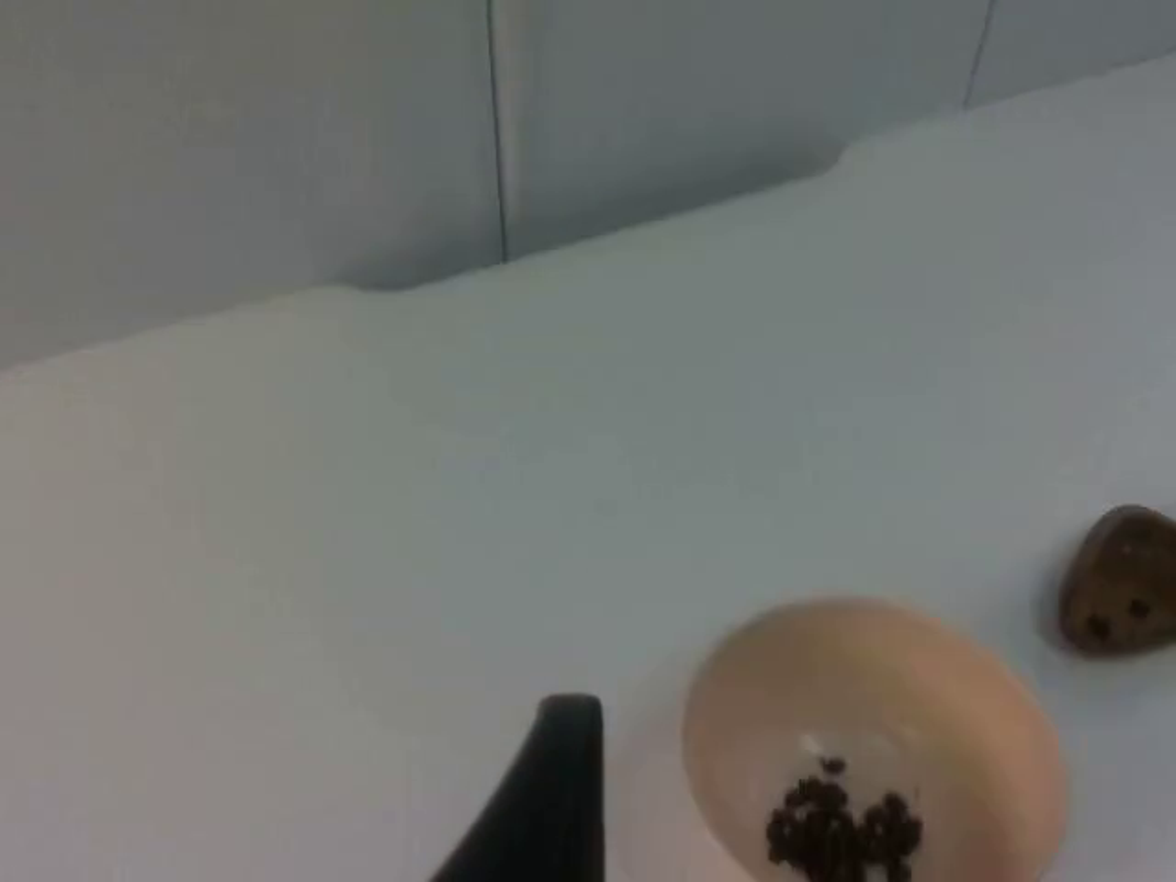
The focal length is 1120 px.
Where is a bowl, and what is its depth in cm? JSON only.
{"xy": [868, 684], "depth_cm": 49.5}
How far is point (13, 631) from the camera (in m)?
0.547
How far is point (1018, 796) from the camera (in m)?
0.449
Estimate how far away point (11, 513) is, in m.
0.601
